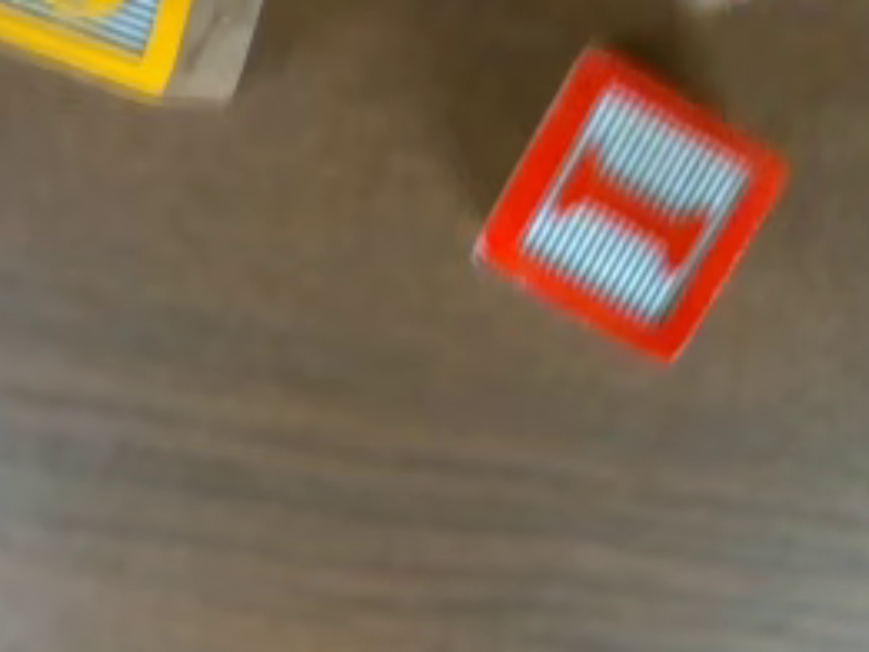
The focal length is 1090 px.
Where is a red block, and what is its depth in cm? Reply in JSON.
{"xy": [640, 197], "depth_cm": 13.9}
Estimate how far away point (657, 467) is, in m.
0.18
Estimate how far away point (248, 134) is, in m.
0.17
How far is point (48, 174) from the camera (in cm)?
16.8
